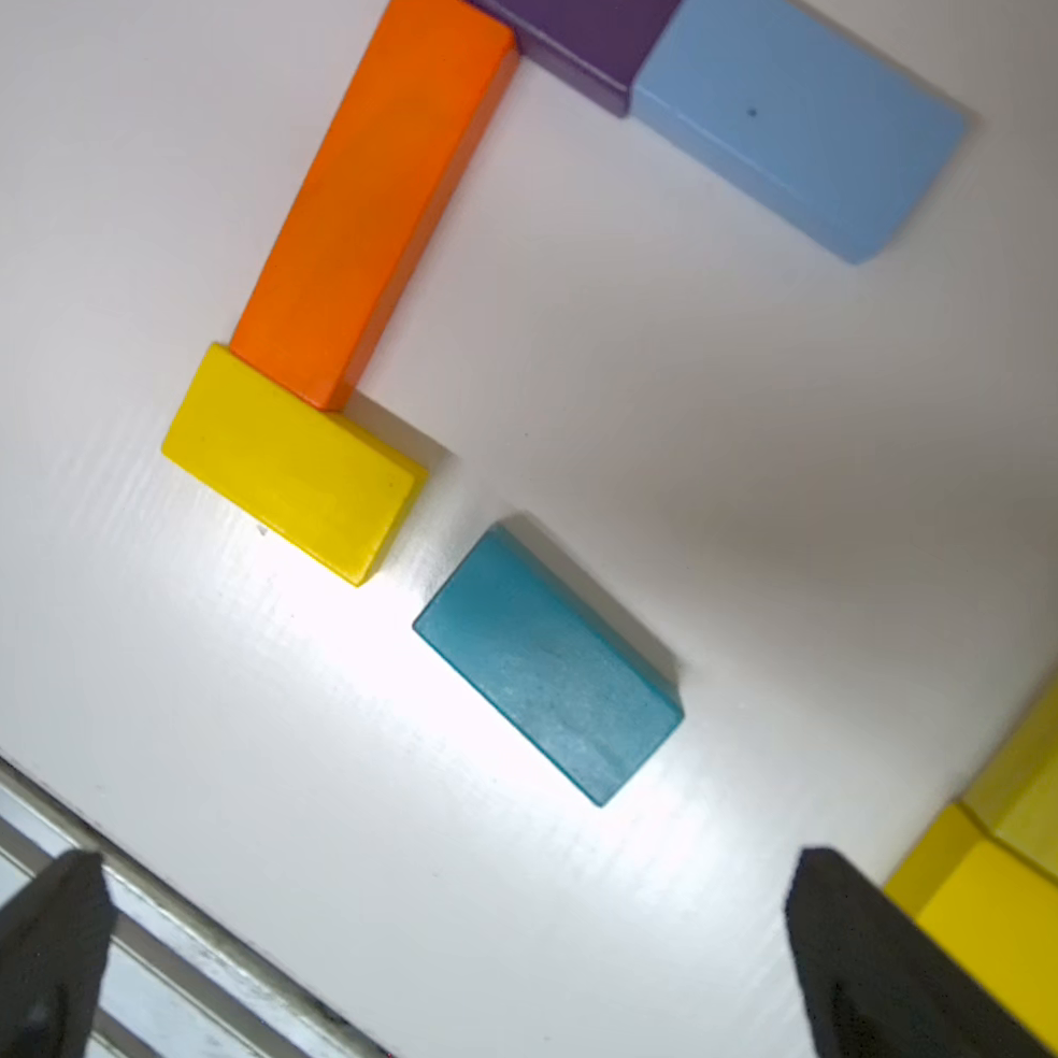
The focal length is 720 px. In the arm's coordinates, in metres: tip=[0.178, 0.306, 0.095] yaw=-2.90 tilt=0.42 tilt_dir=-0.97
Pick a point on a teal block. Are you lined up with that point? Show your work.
Teal block: pixel (547, 666)
Where the gripper would land: (487, 702)
Error right in the picture ≈ 0.015 m
Error up in the picture ≈ 0.009 m
Picture right, in the arm's axes = (cos(yaw), sin(yaw)) = (cos(-2.90), sin(-2.90)) = (-0.971, -0.239)
Picture up, in the arm's axes = (-sin(yaw), cos(yaw)) = (0.239, -0.971)
Move = error right × picture right + error up × picture up = 0.015 × (-0.971, -0.239) + 0.009 × (0.239, -0.971) = (-0.012, -0.012) m
New position = tip + move = (0.178, 0.306) + (-0.012, -0.012) = (0.166, 0.294) m
Distance to move = √((-0.012)² + (-0.012)²) = 0.017 m
Lined up (within 0.02 m)? 0.017 < 0.02, so yes
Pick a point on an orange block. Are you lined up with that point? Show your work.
Orange block: pixel (372, 190)
Where the gripper would land: (487, 702)
Error right in the picture ≈ -0.028 m
Error up in the picture ≈ 0.111 m
Picture right, in the arm's axes = (cos(yaw), sin(yaw)) = (cos(-2.90), sin(-2.90)) = (-0.971, -0.239)
Picture up, in the arm's axes = (-sin(yaw), cos(yaw)) = (0.239, -0.971)
Move = error right × picture right + error up × picture up = -0.028 × (-0.971, -0.239) + 0.111 × (0.239, -0.971) = (0.054, -0.101) m
New position = tip + move = (0.178, 0.306) + (0.054, -0.101) = (0.232, 0.205) m
Distance to move = √(0.054² + (-0.101)²) = 0.115 m
Lined up (within 0.02 m)? 0.115 ≥ 0.02, so no
